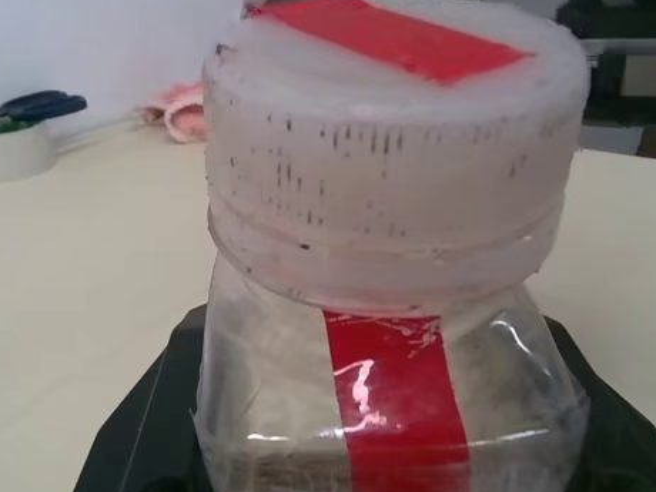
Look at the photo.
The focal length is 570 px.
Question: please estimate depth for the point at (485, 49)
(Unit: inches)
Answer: About 2.5 inches.

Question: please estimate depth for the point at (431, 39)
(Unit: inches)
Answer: About 2.6 inches.

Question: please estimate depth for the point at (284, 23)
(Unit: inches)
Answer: About 2.7 inches.

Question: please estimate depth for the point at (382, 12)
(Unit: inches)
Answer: About 2.8 inches.

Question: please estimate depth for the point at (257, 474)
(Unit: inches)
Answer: About 2.3 inches.

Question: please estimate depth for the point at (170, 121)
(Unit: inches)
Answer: About 24.7 inches.

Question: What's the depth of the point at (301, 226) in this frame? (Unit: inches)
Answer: About 2.3 inches.

